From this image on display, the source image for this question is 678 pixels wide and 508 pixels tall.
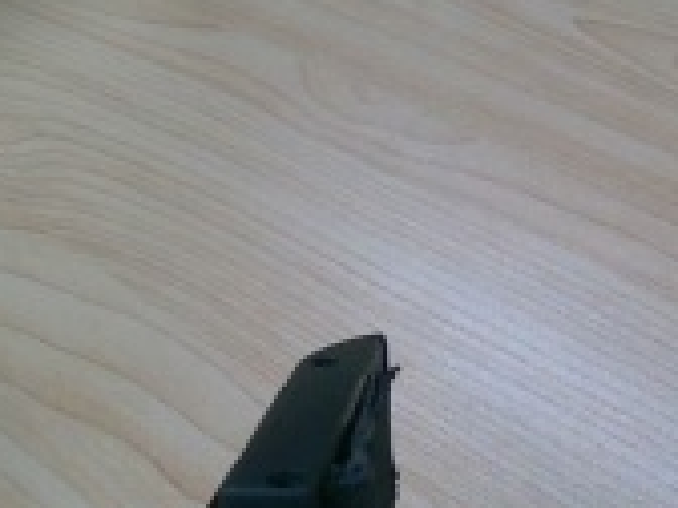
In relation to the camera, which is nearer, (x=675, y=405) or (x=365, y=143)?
(x=675, y=405)

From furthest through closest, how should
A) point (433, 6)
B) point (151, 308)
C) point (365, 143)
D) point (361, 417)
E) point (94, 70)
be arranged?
point (94, 70) → point (433, 6) → point (365, 143) → point (151, 308) → point (361, 417)

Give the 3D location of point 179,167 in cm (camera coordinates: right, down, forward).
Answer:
(-4.7, -2.6, 29.0)

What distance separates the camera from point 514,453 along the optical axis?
0.193 metres

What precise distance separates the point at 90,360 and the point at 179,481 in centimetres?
5.0

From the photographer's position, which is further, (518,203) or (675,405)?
(518,203)

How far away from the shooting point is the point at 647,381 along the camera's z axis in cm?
19.5

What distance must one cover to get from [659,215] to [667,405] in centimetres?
5.9

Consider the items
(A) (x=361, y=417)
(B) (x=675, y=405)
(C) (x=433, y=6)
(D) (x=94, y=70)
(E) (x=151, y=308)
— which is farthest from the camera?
(D) (x=94, y=70)

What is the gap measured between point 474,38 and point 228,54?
8.7 cm

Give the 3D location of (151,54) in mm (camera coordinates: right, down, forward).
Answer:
(-64, -70, 336)

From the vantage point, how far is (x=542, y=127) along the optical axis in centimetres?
25.9

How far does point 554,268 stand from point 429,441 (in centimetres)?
5.8

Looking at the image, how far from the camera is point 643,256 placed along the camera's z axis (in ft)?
0.716

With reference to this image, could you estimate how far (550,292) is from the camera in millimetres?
219

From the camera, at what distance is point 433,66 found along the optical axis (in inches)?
11.45

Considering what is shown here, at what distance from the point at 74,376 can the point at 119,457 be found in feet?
0.103

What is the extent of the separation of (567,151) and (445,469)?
105mm

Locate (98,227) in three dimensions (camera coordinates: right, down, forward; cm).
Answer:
(-7.0, -0.7, 28.2)

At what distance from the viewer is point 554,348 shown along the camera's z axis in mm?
208

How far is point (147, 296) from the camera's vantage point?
0.843ft

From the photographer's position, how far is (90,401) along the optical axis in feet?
0.778
